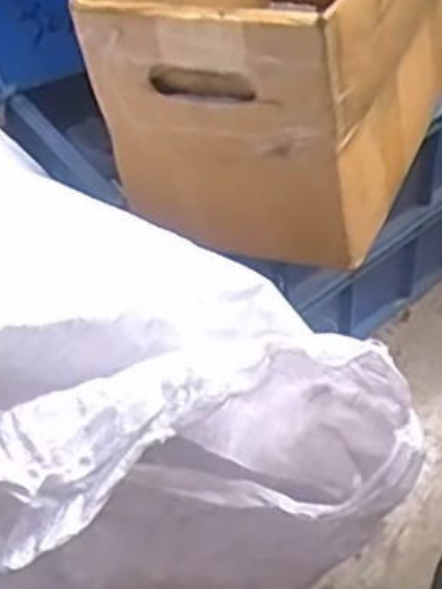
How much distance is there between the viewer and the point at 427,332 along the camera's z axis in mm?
994

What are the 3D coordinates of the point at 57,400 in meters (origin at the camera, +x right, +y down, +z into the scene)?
(-0.073, 0.047, 0.431)

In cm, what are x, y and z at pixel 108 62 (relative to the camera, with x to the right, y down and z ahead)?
(-7.6, -15.6, 61.9)

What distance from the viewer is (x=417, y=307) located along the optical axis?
1.01m

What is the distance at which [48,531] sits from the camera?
42.1cm

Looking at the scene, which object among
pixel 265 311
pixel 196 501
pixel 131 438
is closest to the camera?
pixel 131 438

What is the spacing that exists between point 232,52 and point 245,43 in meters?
0.01

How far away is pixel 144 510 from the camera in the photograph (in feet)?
1.68

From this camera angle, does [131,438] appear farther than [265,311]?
No

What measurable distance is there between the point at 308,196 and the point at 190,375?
0.24m

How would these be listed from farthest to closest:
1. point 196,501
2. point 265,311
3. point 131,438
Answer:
point 265,311 > point 196,501 > point 131,438

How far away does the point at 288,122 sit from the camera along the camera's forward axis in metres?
0.59

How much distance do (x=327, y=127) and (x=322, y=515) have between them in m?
0.26

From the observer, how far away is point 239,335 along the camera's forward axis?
51.9 cm

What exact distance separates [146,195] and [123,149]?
0.04m

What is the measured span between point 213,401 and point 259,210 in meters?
0.27

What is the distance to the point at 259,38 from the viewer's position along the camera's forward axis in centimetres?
55.8

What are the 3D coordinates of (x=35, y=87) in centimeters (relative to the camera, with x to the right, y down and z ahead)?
(-16.8, -18.9, 84.7)

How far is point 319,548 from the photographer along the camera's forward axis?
17.45 inches

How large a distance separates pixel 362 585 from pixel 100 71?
50.8 centimetres

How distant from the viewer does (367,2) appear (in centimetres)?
56.7

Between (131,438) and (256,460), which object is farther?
(256,460)
